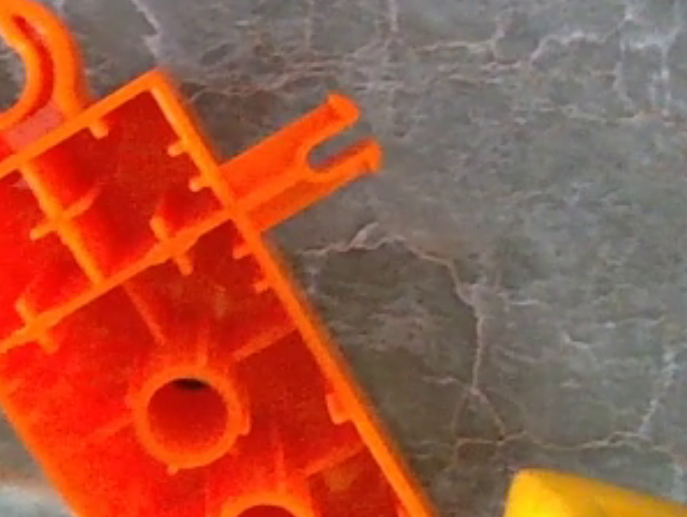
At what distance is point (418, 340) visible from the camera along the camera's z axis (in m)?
0.118

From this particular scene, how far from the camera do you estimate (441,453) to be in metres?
0.123

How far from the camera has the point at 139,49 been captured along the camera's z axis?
0.104 m

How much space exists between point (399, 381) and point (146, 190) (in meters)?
0.042

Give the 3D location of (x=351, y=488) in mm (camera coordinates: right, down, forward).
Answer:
(1, 28, 114)

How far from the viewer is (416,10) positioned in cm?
10.8

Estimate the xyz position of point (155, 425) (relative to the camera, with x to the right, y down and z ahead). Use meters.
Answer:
(-0.020, 0.018, 0.098)

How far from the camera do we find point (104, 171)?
0.095 metres

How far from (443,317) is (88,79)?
53mm

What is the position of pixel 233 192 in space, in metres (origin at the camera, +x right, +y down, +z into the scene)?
(-0.011, -0.007, 0.091)

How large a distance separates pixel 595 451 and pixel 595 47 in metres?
0.052

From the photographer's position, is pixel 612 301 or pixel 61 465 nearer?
pixel 61 465

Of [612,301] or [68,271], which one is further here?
[612,301]

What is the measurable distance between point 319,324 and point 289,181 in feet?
0.073

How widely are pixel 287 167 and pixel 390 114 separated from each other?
2.1 cm

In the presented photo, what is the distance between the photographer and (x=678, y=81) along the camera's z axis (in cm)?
11.4

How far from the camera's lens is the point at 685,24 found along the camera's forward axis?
0.370 feet

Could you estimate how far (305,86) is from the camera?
4.26 inches

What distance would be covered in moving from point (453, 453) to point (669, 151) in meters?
0.047

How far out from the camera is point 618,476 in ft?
0.415

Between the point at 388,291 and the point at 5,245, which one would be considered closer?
the point at 5,245
